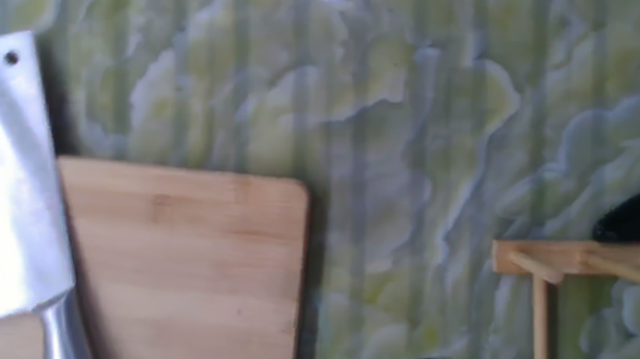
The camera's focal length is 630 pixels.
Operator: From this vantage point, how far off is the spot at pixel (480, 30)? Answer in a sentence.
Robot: Measured from the camera, the spot at pixel (480, 30) is 423 mm away.
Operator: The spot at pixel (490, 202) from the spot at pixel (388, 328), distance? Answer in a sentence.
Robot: The Euclidean distance from the spot at pixel (490, 202) to the spot at pixel (388, 328) measures 109 mm.
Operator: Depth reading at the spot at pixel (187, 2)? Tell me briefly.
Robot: The depth of the spot at pixel (187, 2) is 434 mm.
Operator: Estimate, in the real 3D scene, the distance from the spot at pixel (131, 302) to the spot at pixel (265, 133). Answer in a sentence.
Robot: The segment joining the spot at pixel (131, 302) and the spot at pixel (265, 133) has a length of 139 mm.
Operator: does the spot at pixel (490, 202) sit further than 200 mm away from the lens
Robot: Yes.
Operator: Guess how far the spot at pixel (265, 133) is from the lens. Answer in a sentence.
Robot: The camera is separated from the spot at pixel (265, 133) by 429 mm.
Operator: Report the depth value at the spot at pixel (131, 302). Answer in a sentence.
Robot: Looking through the camera, the spot at pixel (131, 302) is about 414 mm away.
